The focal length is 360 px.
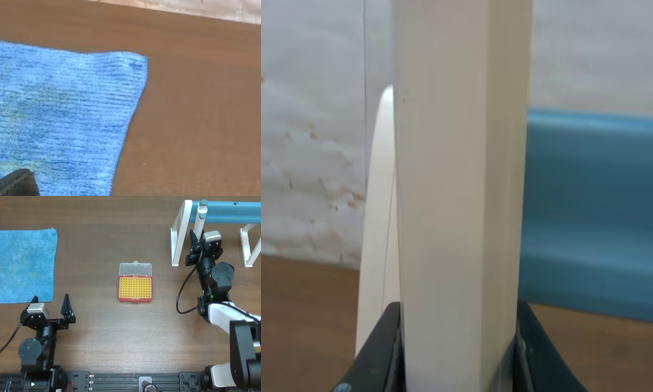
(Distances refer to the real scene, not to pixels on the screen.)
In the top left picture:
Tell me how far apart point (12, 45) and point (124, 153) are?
0.230 m

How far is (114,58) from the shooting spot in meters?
0.453

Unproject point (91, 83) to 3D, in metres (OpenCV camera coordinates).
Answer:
(-0.042, -0.017, 0.418)

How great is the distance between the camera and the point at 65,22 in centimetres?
54.3

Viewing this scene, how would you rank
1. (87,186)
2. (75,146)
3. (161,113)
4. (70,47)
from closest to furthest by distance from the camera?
(87,186)
(75,146)
(161,113)
(70,47)

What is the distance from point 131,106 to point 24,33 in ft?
0.699

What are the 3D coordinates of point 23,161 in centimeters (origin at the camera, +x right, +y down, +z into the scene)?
(-8.7, 5.2, 32.7)

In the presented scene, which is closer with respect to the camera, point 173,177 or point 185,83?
point 173,177

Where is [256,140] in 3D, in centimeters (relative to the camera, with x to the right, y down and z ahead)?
(12.9, 4.5, 35.3)

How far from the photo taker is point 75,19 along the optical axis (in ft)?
1.824

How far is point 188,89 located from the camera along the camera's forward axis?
0.420 metres

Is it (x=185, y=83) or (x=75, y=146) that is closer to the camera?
(x=75, y=146)

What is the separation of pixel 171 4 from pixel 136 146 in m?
0.330

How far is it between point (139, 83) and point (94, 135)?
0.310 feet

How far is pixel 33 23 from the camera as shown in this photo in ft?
1.754

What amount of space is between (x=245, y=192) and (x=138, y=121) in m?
0.128

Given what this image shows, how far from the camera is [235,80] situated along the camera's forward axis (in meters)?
0.438

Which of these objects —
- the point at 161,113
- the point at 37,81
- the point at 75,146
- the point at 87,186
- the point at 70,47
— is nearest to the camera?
the point at 87,186

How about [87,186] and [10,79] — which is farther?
[10,79]

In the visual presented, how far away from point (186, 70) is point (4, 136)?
0.720ft

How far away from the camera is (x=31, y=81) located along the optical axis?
41.8 centimetres

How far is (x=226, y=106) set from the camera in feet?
1.302

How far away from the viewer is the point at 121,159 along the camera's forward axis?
1.094 ft
